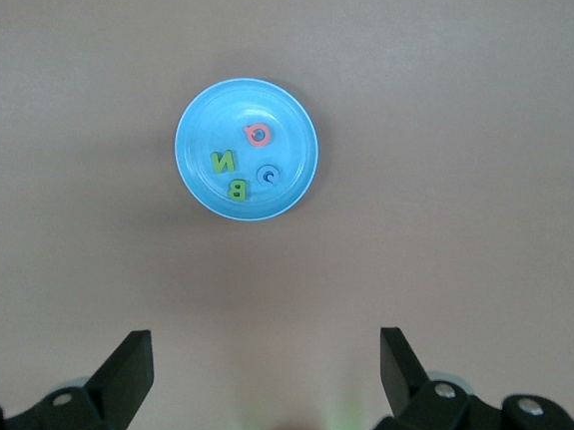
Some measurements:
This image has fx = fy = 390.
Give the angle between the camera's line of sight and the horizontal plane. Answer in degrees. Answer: 71
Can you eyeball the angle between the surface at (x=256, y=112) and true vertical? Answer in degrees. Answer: 88
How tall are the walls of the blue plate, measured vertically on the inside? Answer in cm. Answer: 2.1
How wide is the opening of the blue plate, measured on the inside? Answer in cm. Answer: 18.7
